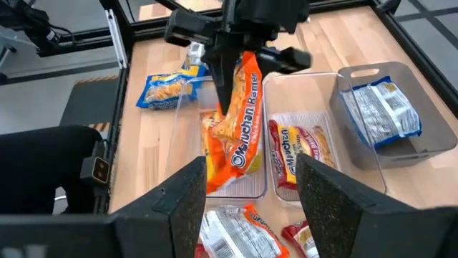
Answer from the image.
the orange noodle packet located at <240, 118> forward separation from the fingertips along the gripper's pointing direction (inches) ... 5
